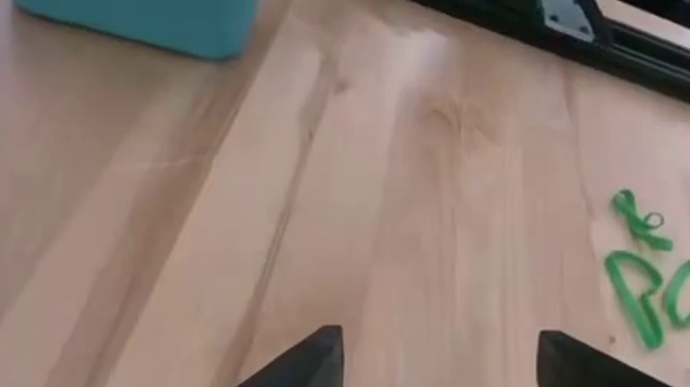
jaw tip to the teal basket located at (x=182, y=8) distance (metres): 0.274
